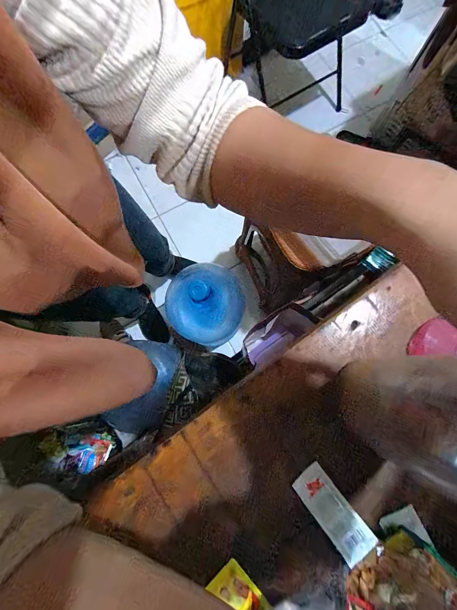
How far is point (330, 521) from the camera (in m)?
0.252
